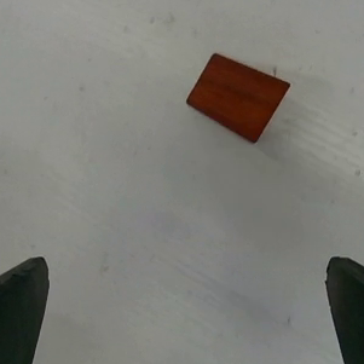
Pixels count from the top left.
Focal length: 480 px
- the loose reddish-brown block at <239, 97> width estimate: 4 centimeters
- camera-to-loose reddish-brown block at <239, 97> distance: 22 centimeters
